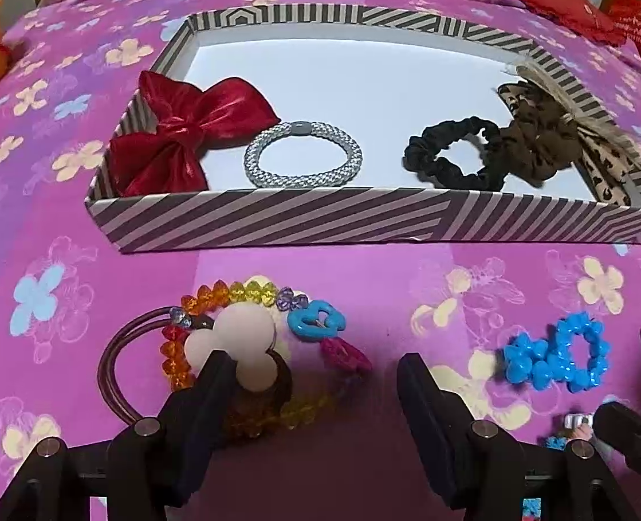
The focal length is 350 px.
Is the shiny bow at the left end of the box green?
No, that bow is red.
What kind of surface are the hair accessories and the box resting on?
A pink and purple flowered cloth.
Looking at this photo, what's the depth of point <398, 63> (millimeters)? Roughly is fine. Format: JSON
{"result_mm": 251}
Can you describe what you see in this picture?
A striped box holding a red bow and several hair ties sits on a flowered cloth, with beaded accessories lying in front of it near my black gripper fingers.
